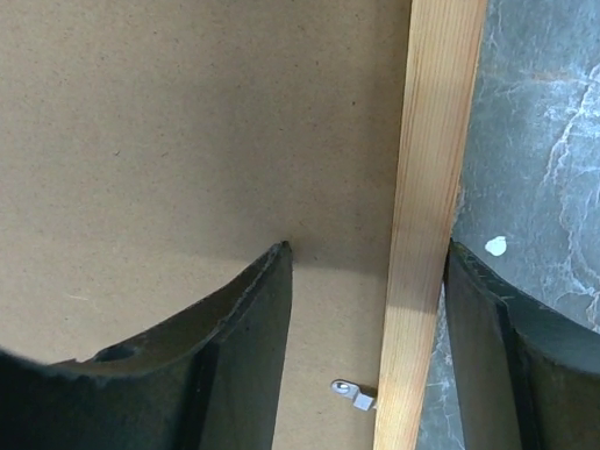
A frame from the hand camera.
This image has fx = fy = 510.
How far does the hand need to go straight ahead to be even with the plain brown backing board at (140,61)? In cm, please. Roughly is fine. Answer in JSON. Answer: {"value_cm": 3}
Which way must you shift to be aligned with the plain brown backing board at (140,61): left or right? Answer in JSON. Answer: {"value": "left"}
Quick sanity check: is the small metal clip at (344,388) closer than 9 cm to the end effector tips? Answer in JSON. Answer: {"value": true}
